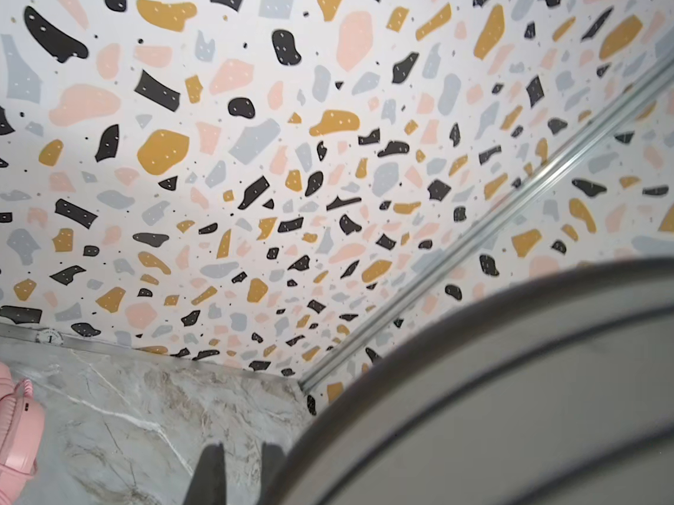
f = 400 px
What's the additional depth of the point at (615, 202) compared with the point at (174, 199) in cm? Tell me briefly. Answer: Depth difference is 29.1cm.
how far away is the point at (161, 206) from the camera in this shot
I need it in cm. Tell me briefly. Answer: Looks like 50.5cm.
For this image, determine the depth of the point at (245, 209). I need it in cm. Tell me briefly. Answer: The depth is 58.2cm.
What is the depth value of the point at (184, 40) in cm? Tell me briefly. Answer: It's 39.0cm away.
From the camera's point of view, is the point at (93, 343) or the point at (30, 282) farther away? Tell me briefly. Answer: My answer is the point at (93, 343).
